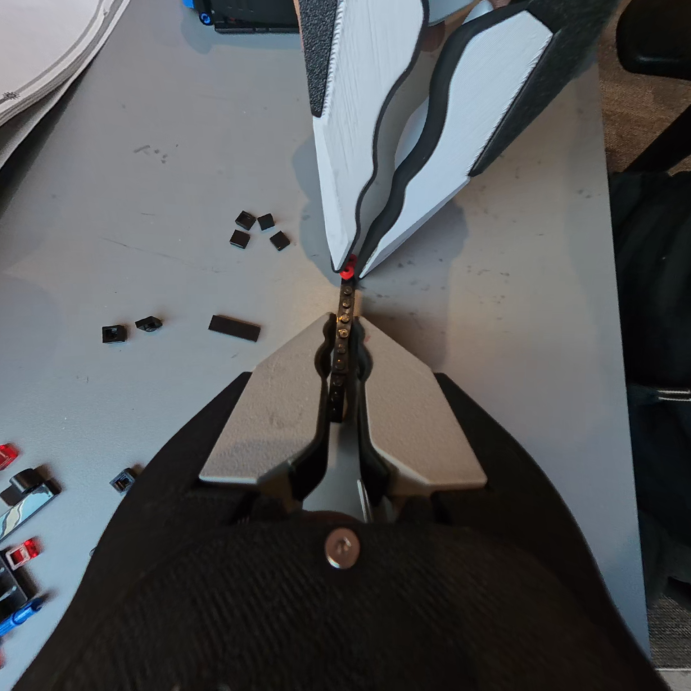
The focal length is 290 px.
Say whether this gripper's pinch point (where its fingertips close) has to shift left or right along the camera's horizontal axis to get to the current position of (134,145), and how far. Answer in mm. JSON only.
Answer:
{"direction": "left", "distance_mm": 116}

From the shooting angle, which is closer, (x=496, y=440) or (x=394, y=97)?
(x=496, y=440)

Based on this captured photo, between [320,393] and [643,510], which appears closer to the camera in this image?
[320,393]

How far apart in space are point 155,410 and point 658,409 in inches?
12.34

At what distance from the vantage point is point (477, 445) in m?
0.07

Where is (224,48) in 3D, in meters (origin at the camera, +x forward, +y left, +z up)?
(0.176, 0.074, 0.180)

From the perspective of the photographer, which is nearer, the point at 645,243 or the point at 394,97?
the point at 394,97

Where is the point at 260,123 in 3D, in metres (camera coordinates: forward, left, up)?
(0.170, 0.050, 0.130)

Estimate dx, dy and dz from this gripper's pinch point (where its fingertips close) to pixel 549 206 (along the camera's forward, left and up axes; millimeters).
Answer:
(28, -127, 71)

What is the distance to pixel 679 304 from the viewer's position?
0.19m

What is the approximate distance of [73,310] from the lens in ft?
0.47

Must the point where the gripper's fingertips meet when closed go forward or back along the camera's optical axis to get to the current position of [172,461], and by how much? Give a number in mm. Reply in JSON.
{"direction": "back", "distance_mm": 84}

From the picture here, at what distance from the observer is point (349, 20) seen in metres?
0.08

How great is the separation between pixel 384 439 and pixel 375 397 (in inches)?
0.62

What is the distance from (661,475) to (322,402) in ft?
0.91

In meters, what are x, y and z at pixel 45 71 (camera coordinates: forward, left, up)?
(0.153, 0.158, 0.144)

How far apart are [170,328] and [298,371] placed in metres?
0.09

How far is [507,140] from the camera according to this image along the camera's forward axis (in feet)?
0.34

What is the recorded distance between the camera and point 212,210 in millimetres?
158

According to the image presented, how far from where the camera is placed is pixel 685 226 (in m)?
0.21

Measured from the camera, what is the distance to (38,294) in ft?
0.46

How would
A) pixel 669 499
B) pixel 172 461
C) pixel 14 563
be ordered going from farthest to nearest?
pixel 669 499
pixel 14 563
pixel 172 461

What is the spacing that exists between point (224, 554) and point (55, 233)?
185 mm

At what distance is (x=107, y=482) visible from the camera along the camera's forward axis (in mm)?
131

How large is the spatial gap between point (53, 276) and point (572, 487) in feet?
0.94

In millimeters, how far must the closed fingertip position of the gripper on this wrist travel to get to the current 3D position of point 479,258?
88

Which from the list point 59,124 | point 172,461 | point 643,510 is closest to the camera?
point 172,461
